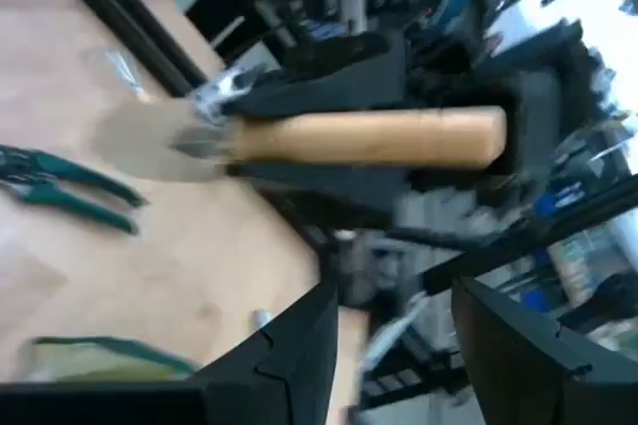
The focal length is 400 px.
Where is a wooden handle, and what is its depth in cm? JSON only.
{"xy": [452, 137], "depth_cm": 13.6}
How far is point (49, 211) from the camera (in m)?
0.331
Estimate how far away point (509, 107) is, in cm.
17.0
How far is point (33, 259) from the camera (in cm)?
30.5
